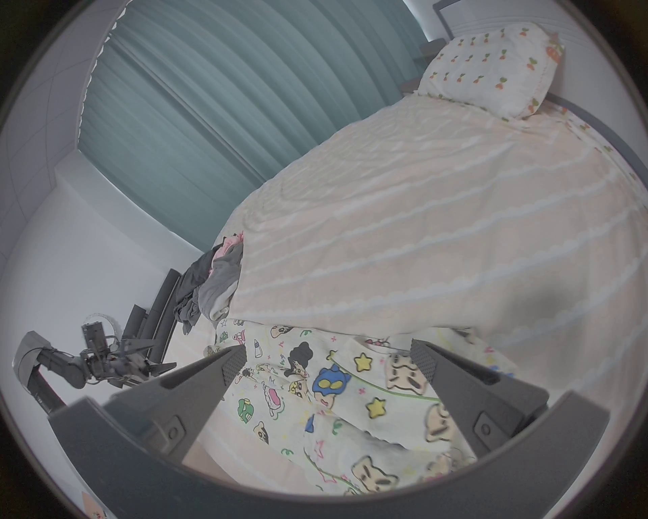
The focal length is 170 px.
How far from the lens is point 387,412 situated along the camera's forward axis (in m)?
0.132

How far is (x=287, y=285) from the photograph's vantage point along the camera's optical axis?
376mm

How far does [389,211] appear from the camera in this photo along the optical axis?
0.319m

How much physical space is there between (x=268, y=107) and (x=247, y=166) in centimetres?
53.5

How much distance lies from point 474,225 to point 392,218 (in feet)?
0.469

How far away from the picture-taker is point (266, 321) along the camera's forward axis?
1.153 feet

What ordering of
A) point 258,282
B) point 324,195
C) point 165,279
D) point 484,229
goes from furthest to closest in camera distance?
1. point 165,279
2. point 324,195
3. point 258,282
4. point 484,229

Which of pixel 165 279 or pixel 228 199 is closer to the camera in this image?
pixel 228 199

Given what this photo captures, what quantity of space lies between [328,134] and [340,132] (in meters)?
0.391

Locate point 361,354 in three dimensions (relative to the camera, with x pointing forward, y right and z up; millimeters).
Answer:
(191, 45, -113)

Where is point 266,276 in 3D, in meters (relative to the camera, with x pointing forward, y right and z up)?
(0.451, -0.151, -0.043)

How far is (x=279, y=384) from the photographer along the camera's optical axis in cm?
22.0

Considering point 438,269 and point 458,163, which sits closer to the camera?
point 438,269

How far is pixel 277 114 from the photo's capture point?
1.037m

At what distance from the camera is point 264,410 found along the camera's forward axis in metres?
0.220

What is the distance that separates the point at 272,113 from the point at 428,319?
4.957 feet

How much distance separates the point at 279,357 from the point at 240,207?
4.206 ft

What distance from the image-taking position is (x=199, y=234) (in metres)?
1.998

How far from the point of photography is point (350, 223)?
368 mm

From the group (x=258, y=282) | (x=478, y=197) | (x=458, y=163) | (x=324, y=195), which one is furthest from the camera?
(x=324, y=195)

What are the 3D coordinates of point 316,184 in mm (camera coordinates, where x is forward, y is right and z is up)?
(607, -25, 275)

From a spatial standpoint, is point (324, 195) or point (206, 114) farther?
point (206, 114)

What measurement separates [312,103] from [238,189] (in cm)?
101.0
